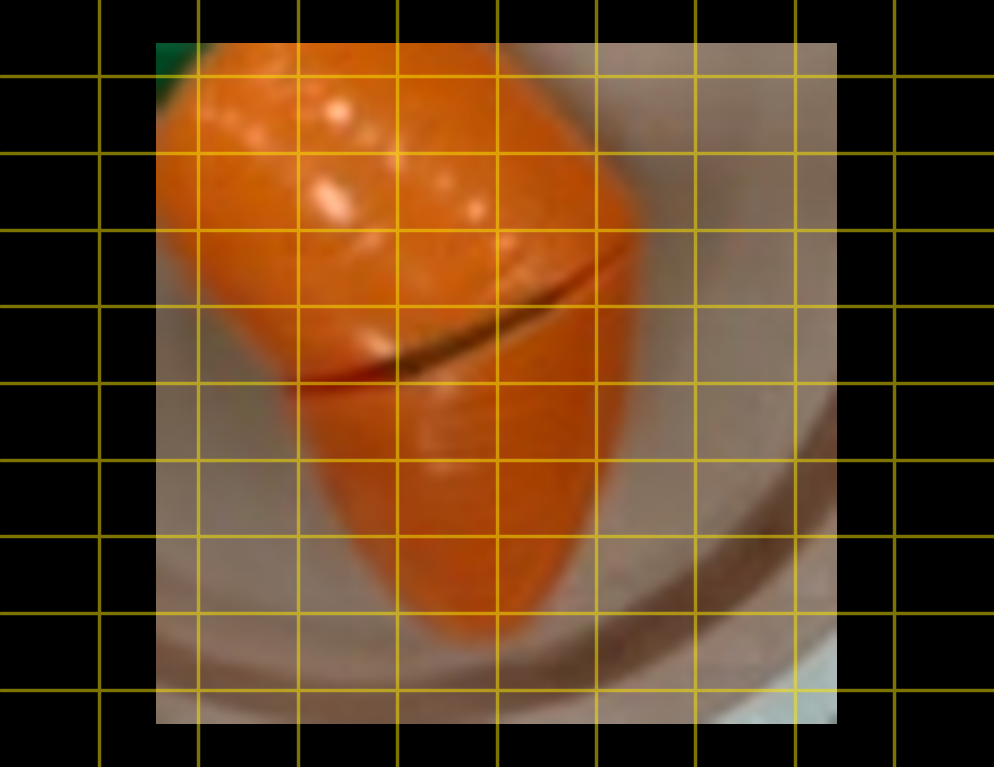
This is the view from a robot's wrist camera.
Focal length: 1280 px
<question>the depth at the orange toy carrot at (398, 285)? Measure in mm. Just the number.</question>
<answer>110</answer>
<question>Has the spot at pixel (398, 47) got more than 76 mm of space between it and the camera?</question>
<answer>yes</answer>
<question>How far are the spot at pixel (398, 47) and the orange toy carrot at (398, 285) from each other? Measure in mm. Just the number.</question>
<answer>20</answer>
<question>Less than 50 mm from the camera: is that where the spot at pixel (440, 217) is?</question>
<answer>no</answer>
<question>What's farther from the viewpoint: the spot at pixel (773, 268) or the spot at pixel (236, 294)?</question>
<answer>spot at pixel (773, 268)</answer>
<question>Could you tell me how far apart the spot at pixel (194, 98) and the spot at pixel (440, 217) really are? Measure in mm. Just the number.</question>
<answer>23</answer>
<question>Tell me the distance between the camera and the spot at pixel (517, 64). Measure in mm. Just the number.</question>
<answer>131</answer>
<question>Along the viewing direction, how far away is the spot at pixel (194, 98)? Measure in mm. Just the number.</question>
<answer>108</answer>
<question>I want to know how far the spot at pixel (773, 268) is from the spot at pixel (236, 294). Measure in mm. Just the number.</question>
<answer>59</answer>
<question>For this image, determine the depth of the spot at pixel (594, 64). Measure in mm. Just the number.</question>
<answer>132</answer>
